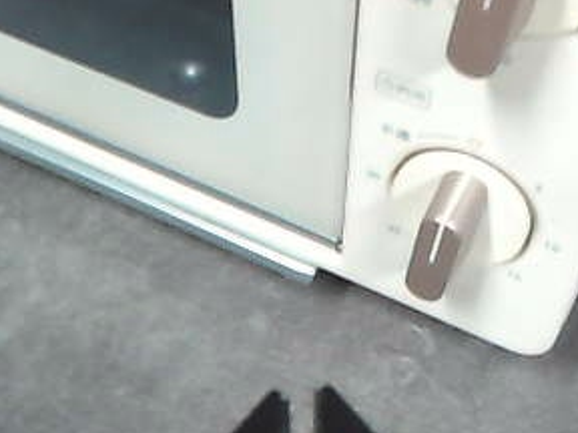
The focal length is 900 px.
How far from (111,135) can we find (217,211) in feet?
0.14

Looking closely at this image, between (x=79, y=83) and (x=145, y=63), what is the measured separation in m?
0.03

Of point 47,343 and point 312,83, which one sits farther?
point 47,343

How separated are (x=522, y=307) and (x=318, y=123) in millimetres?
72

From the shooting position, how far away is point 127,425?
26.9 cm

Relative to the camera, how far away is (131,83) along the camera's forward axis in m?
0.26

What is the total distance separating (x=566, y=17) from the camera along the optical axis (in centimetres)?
16.5

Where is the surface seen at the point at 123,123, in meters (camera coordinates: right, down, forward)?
(-0.051, -0.029, 0.278)

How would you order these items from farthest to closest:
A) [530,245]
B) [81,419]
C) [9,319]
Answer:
[9,319]
[81,419]
[530,245]

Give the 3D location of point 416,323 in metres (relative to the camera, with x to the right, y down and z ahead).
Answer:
(0.041, 0.035, 0.292)

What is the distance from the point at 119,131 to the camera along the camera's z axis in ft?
0.92

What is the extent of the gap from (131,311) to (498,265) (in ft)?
0.40

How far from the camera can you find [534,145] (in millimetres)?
194

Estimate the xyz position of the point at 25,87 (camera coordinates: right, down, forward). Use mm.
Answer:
(-84, -42, 290)

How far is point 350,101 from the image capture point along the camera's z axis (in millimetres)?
218

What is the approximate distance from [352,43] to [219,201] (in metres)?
0.09

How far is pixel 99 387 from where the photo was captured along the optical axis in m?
0.28

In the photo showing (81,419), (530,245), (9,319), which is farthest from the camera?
(9,319)

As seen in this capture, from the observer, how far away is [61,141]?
0.30m

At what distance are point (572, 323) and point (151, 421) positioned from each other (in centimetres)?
13.7

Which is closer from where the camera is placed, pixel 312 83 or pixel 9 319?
pixel 312 83

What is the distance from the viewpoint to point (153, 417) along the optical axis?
27.0 cm

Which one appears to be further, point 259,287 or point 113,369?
point 259,287
